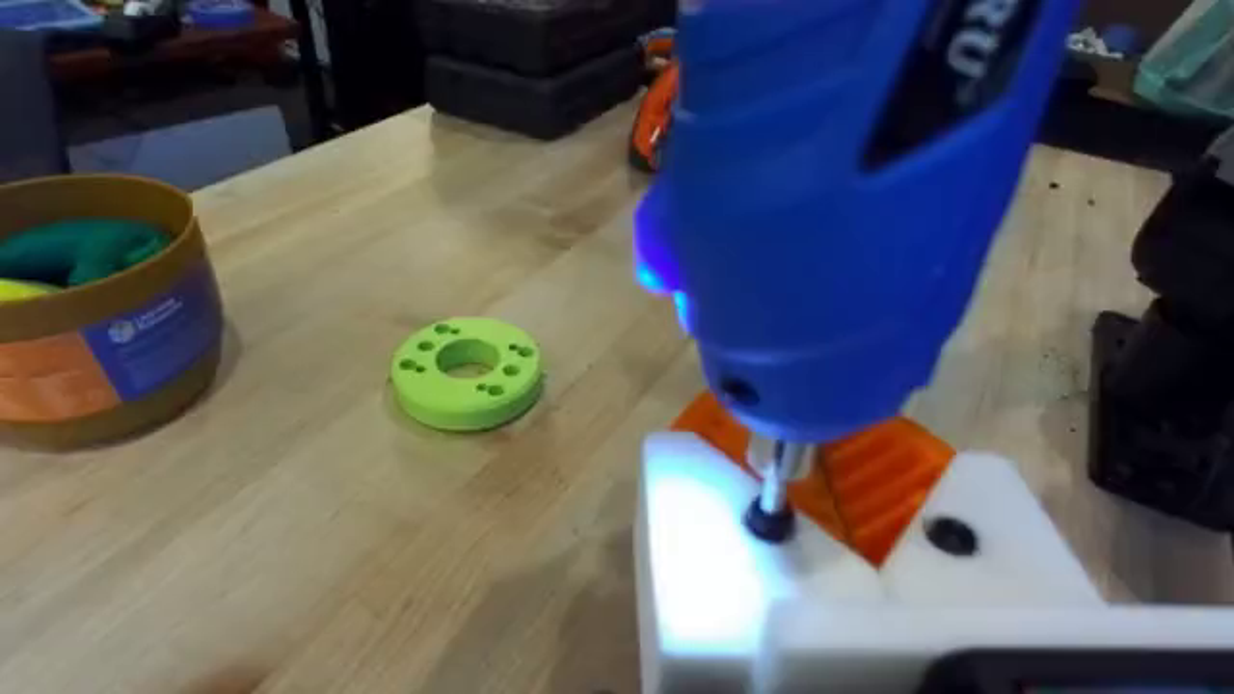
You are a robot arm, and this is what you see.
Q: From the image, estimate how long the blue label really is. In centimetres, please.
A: That's around 6.8 centimeters.
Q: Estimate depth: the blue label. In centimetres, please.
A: 35.3 centimeters from the camera.
